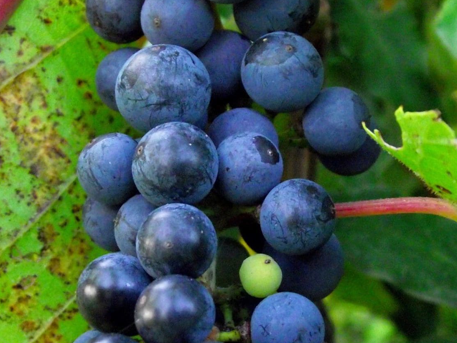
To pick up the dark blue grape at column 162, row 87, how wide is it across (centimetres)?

1.4 centimetres.

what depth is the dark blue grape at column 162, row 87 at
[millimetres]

171 millimetres.

